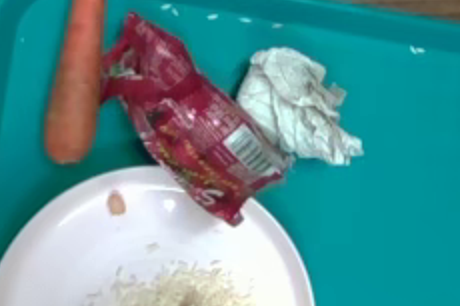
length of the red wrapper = 11.5 centimeters
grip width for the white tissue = 4.3 centimeters
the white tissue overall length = 7.8 centimeters
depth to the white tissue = 36.4 centimeters
